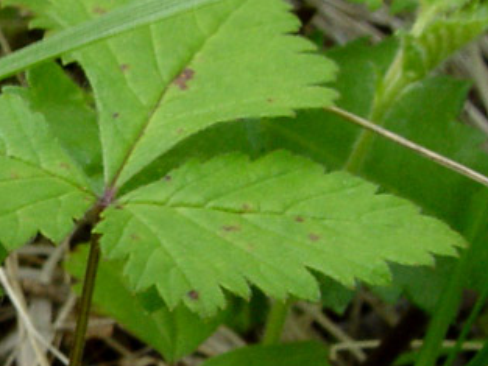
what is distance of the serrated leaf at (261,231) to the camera 5 in
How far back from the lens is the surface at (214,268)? 5 in
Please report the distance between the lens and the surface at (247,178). 5 in
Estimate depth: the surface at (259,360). 5 in
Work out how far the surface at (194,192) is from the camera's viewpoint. 5 in
